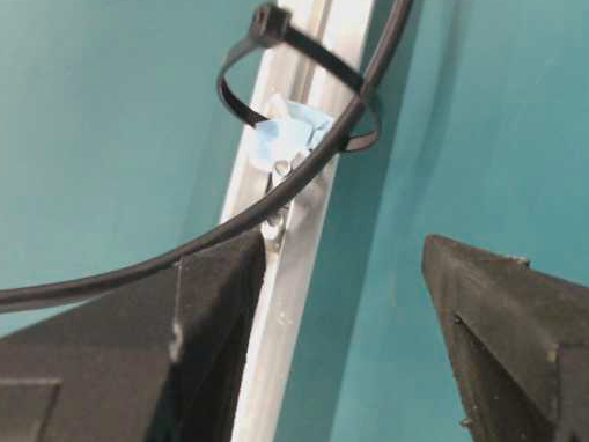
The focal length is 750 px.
**Question:** ok so the bluish fitting at pixel (288, 133) and point (463, 26), which one is further away from the camera in this shot
**Answer:** point (463, 26)

**Question:** Between the bluish fitting at pixel (288, 133) and point (60, 412), how far is it? Roughly is fine. Say it as you would aloud.
**Answer:** six inches

**Question:** Tell me the distance from the camera to point (389, 68). Roughly is fine. Say it as you would aloud.
**Answer:** ten inches

**Question:** Is point (60, 412) more than 2 inches from where the picture was taken? Return a boolean.
**Answer:** true

**Question:** From this vantage point, how far off is point (43, 192)? Roughly is fine. Say it as you would aloud.
**Answer:** nine inches

**Question:** From the camera's point of view, is point (335, 122) more than 4.4 inches away? Return a boolean.
**Answer:** true

**Question:** How far from the camera would you say point (110, 45) is? Roughly is fine. Say it as you would aloud.
**Answer:** ten inches

